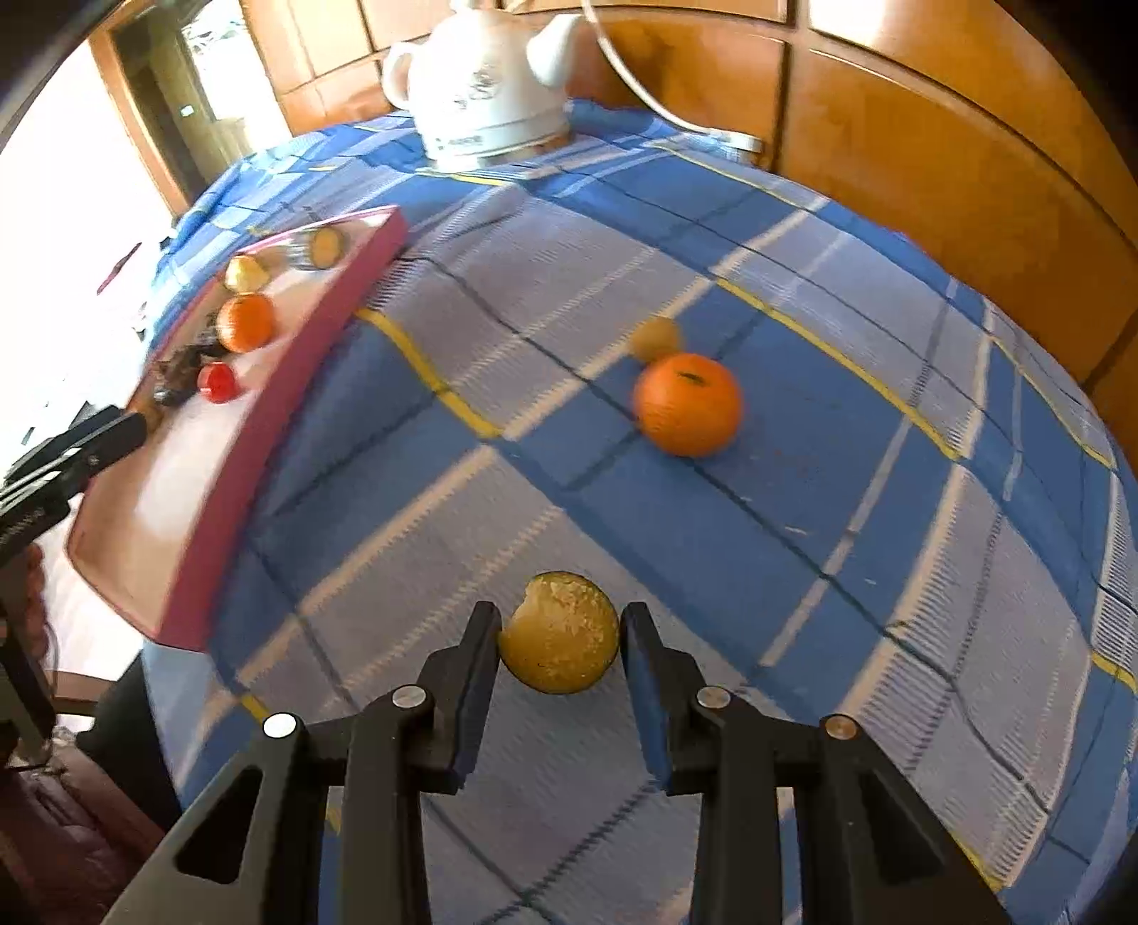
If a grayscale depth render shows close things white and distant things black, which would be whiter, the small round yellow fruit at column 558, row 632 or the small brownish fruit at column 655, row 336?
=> The small round yellow fruit
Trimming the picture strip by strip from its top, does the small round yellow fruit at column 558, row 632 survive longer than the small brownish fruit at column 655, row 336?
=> Yes
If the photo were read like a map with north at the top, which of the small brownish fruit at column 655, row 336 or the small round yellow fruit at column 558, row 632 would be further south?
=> The small round yellow fruit
